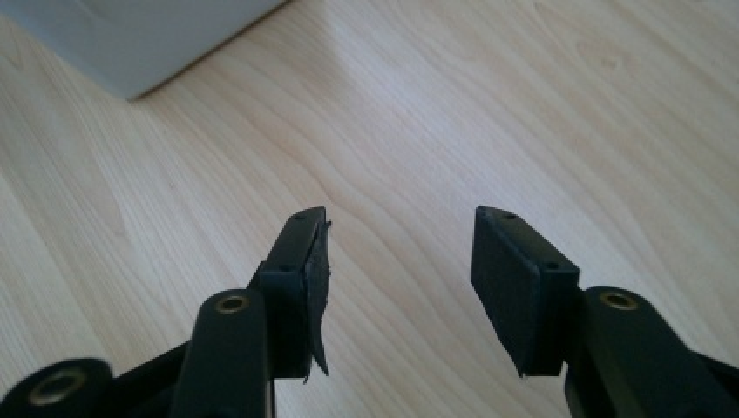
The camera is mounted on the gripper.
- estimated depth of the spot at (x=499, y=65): 23.6cm
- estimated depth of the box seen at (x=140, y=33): 20.6cm
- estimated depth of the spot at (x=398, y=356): 19.4cm
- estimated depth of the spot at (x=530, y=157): 22.0cm
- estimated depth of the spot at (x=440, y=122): 22.7cm
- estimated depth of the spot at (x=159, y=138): 23.0cm
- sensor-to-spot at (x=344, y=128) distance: 22.8cm
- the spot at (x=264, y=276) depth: 7.3cm
